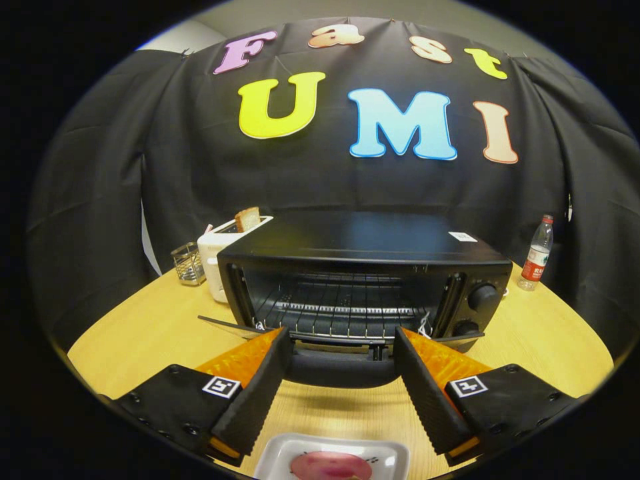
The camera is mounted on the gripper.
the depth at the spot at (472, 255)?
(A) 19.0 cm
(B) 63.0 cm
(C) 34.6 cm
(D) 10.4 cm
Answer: (A)
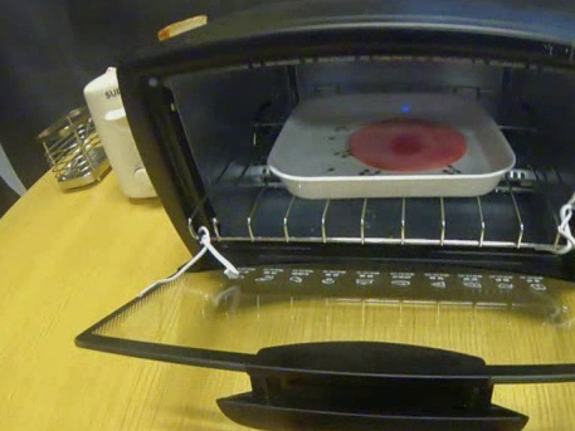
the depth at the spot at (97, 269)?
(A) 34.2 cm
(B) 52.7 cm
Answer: (A)
